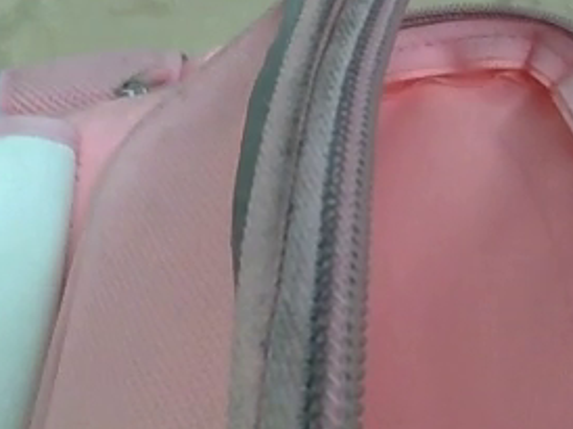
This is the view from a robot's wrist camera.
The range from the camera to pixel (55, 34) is 16.7 in.
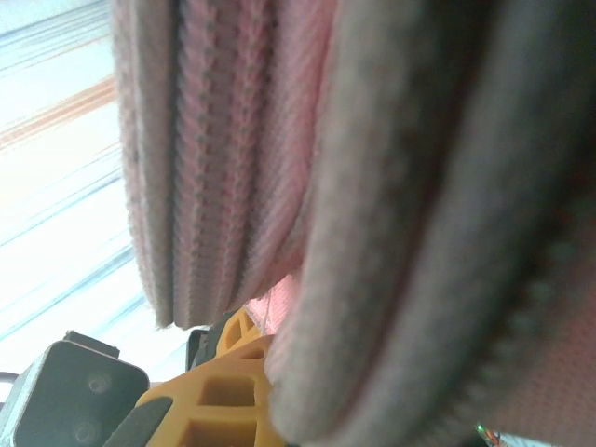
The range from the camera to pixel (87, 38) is 21.0 in.
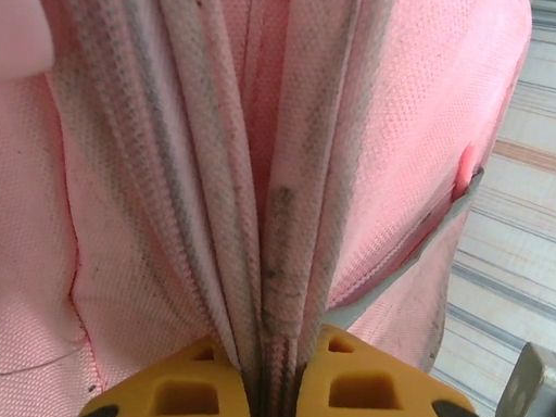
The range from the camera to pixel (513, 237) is 28.6 in.
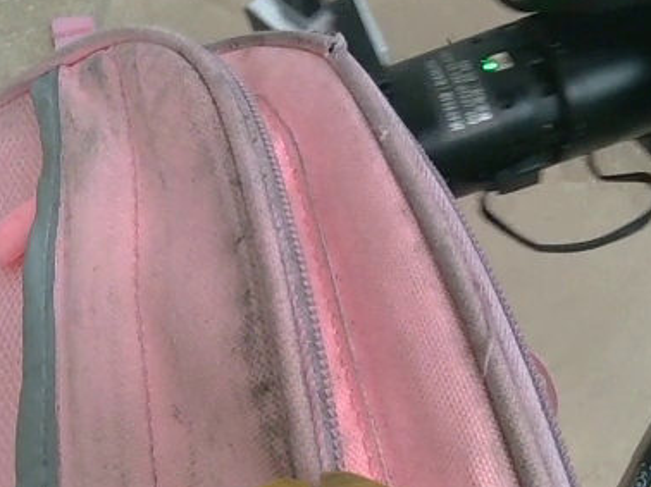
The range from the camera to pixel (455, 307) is 4.9 in.
